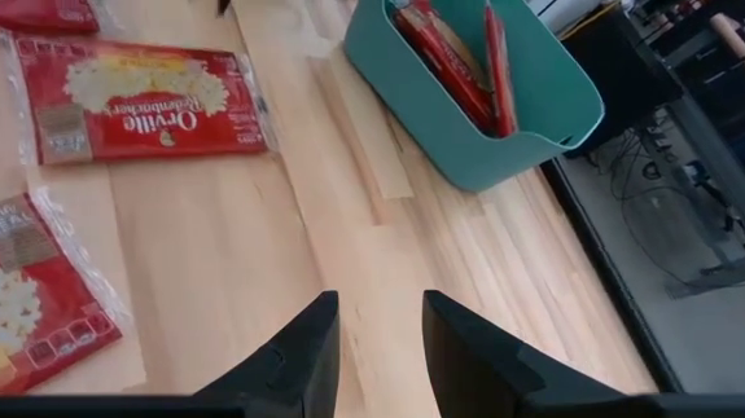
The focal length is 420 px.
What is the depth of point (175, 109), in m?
0.32
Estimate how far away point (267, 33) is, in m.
0.43
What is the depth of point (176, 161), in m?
0.32
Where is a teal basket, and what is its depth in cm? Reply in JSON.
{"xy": [476, 159], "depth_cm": 42.0}
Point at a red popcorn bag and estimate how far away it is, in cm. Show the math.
Position in the image: (125, 101)
Endpoints: (19, 98), (256, 86)
Span in the image = √((256 - 19)² + (98 - 86)²) = 237 px
True span ≈ 17.3 cm
Depth = focal length × true span / span in the image = 420 × 17.3 / 237 = 30.7 cm
